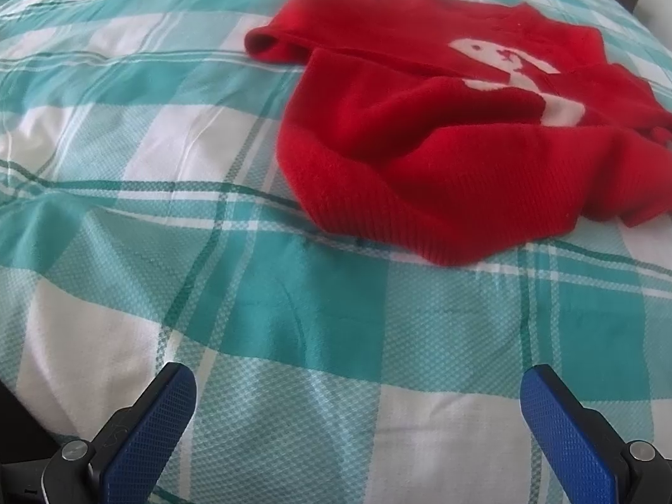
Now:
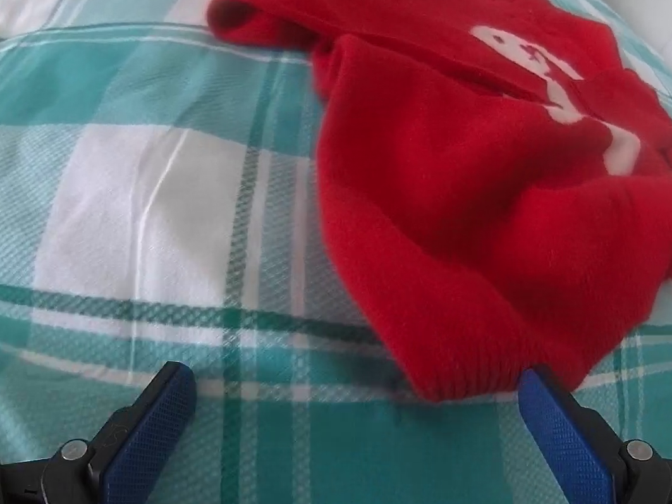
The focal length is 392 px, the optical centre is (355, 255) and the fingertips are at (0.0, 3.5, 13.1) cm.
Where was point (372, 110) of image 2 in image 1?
[324, 89]
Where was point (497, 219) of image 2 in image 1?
[403, 146]
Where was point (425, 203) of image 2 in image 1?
[346, 135]
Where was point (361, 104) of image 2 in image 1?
[318, 86]
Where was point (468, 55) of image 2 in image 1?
[435, 59]
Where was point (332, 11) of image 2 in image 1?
[327, 37]
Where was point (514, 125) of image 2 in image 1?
[425, 90]
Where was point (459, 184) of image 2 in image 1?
[373, 125]
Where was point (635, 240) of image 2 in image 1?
[542, 169]
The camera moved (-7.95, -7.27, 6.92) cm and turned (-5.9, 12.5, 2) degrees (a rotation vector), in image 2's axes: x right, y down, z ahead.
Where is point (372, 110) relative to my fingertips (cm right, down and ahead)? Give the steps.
Same point in image 1: (324, 89)
Lens distortion: small
Without the rotation = (324, 89) rotated by (5.9, -12.5, -2) degrees = (224, 33)
Disparity in x = 224 − 372 = -148 px
Pixels from centre = 224 − 355 = -131 px
Depth = (focal length × move right − pixels from centre × move ahead) ÷ disparity = (392 × (-7.95) − (-131) × 6.92) ÷ (-148) = (-3116.4 − (-906.52)) ÷ (-148) = -2209.88 ÷ (-148) = 14.9 cm
Right of the camera ≈ 0.6 cm
Down from the camera ≈ -5.8 cm
From the fingertips = (right, down, depth) − fingertips = (0.6, -5.8, 14.9) − (0.0, 3.5, 13.1) = (0.6, -9.3, 1.8) cm
Between the fingers? no
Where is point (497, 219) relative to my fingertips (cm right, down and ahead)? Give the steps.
Same point in image 1: (403, 146)
Lens distortion: small
Without the rotation = (403, 146) rotated by (5.9, -12.5, -2) degrees = (313, 101)
Disparity in x = 313 − 497 = -184 px
Pixels from centre = 313 − 355 = -42 px
Depth = (focal length × move right − pixels from centre × move ahead) ÷ disparity = (392 × (-7.95) − (-42) × 6.92) ÷ (-184) = (-3116.4 − (-290.64)) ÷ (-184) = -2825.76 ÷ (-184) = 15.4 cm
Right of the camera ≈ 5.8 cm
Down from the camera ≈ -1.5 cm
From the fingertips = (right, down, depth) − fingertips = (5.8, -1.5, 15.4) − (0.0, 3.5, 13.1) = (5.8, -5.0, 2.3) cm
Between the fingers? no
